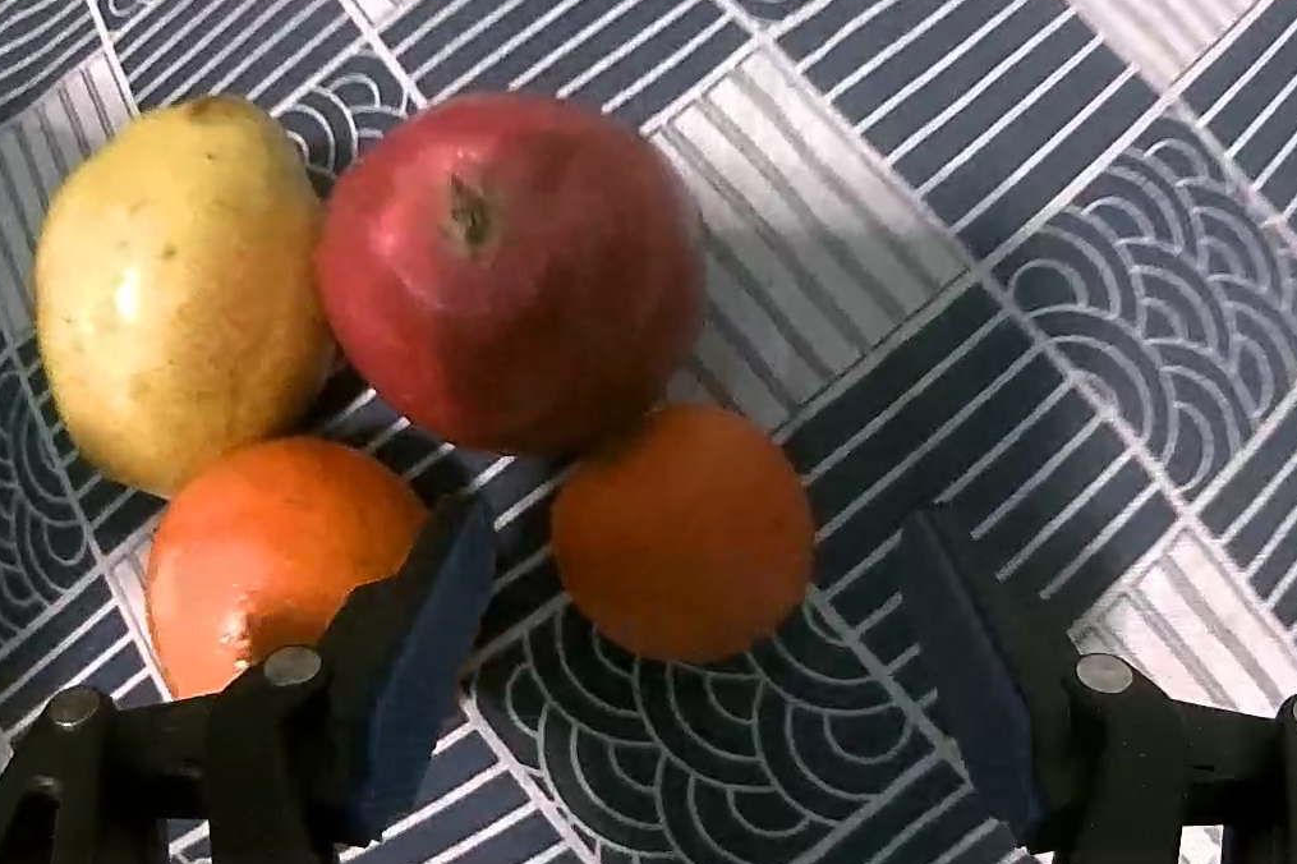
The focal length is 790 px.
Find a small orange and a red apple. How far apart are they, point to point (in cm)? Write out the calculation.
Small orange: pixel (684, 531), depth ≈ 12.2 cm
Red apple: pixel (514, 248), depth ≈ 11.7 cm
Gap across the image ≈ 5.1 cm
Depth gap = 12.2 − 11.7 = 0.5 cm
Distance = √(gap across the image² + depth gap²) = √(5.1² + 0.5²) = 5.1 cm
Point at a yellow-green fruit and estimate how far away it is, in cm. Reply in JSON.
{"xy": [180, 324], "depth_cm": 12.1}
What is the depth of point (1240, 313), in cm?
15.4
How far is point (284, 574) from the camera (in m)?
0.107
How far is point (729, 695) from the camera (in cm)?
14.7
